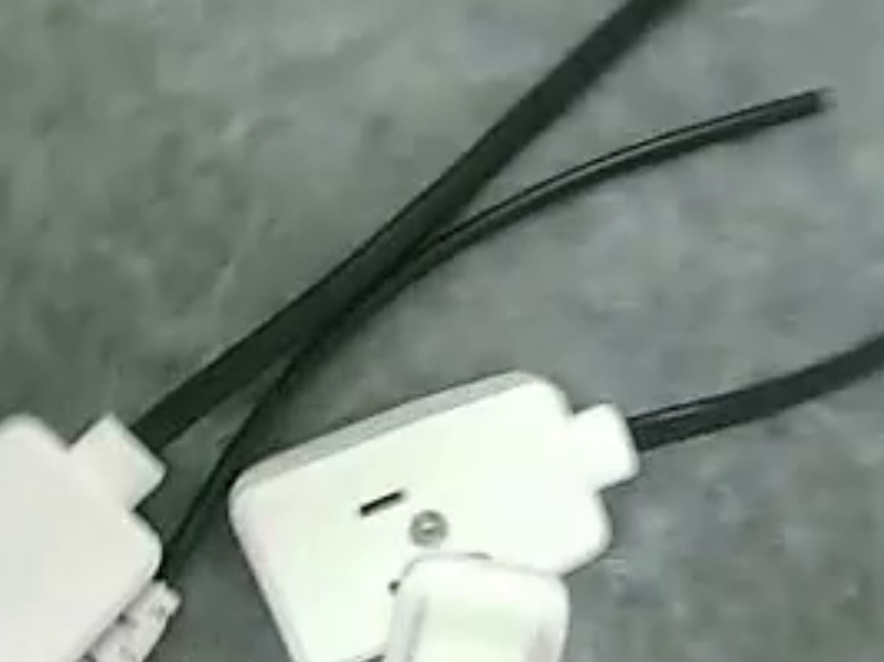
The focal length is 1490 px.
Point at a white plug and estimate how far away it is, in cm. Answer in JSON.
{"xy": [488, 468], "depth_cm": 21.2}
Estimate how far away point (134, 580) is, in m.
0.202
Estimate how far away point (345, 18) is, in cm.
21.1
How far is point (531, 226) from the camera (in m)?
0.225
